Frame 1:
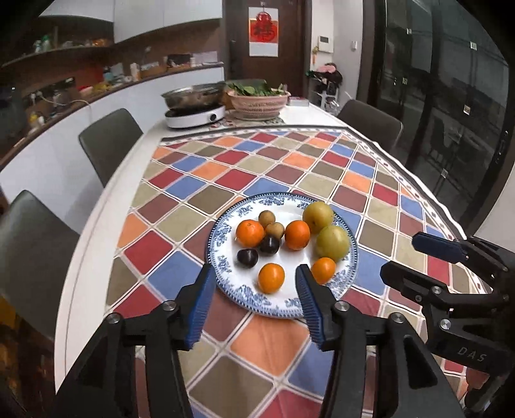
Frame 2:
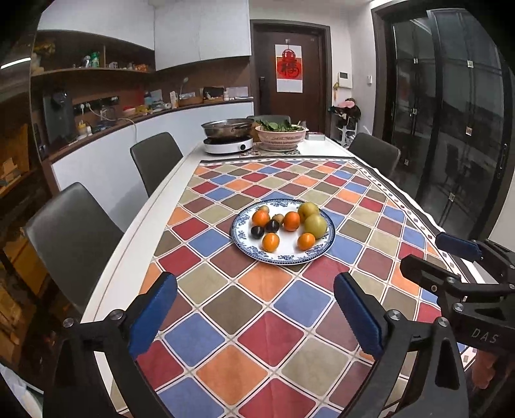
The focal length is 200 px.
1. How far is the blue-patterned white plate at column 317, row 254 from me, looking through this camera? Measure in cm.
34.2cm
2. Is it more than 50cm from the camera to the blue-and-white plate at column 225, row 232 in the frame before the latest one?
no
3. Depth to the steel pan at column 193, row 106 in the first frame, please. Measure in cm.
61.7cm
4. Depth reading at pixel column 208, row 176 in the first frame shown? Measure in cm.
42.1cm
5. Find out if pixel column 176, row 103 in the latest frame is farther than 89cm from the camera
yes
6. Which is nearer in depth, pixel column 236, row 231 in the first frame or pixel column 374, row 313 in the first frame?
pixel column 374, row 313 in the first frame
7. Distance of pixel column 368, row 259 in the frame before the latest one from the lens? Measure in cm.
26.5cm
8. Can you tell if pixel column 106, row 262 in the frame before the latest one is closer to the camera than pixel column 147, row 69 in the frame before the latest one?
yes
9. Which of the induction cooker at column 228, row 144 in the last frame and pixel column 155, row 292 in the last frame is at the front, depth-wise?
pixel column 155, row 292 in the last frame
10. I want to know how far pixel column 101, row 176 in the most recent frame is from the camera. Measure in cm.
83.1cm
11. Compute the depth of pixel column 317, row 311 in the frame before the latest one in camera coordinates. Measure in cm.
7.4cm
